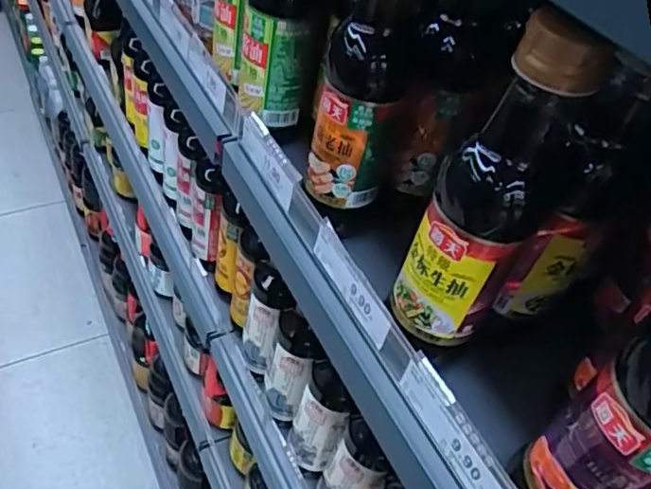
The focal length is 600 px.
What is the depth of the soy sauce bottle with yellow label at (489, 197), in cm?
33.9
